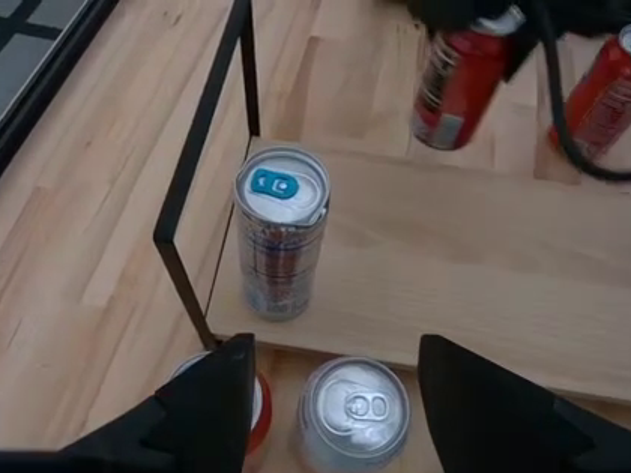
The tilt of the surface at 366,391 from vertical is 87°.
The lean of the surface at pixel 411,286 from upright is 89°.
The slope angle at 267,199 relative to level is 3°.
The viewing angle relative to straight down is 33°.
